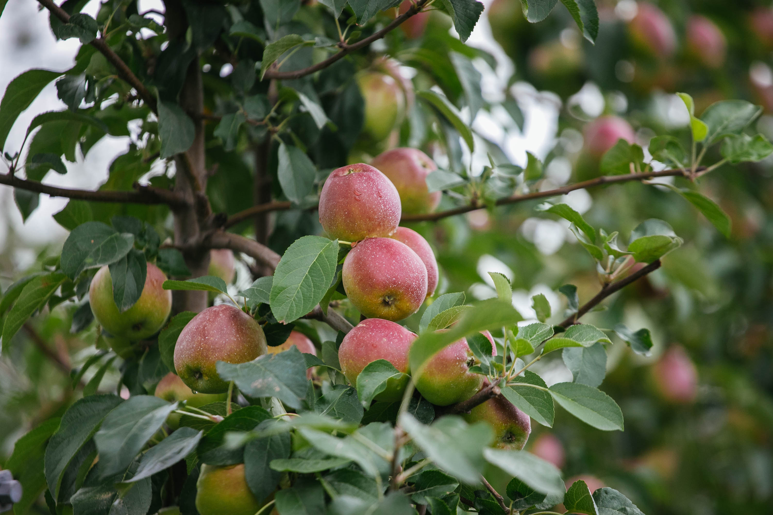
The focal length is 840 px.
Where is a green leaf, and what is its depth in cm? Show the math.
Position in the image: (75, 435)
Endpoints: (45, 479), (102, 394)
Apparent size = √((102 - 45)² + (479 - 394)²) = 102 px
True size ≈ 8.2 cm
Distance = focal length · true size / apparent size = 840 · 8.2 / 102 = 67.5 cm
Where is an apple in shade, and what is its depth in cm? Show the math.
Position in the image: (216, 346)
Endpoints: (180, 377), (251, 316)
Apparent size = √((251 - 180)² + (377 - 316)²) = 94 px
True size ≈ 7.1 cm
Distance = focal length · true size / apparent size = 840 · 7.1 / 94 = 63.4 cm
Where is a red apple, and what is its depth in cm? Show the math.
Position in the image: (359, 204)
Endpoints: (319, 199), (400, 208)
Apparent size = √((400 - 319)² + (208 - 199)²) = 81 px
True size ≈ 6.5 cm
Distance = focal length · true size / apparent size = 840 · 6.5 / 81 = 67.4 cm
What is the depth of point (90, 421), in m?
0.680
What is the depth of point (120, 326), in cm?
74.2
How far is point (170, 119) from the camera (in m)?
0.751
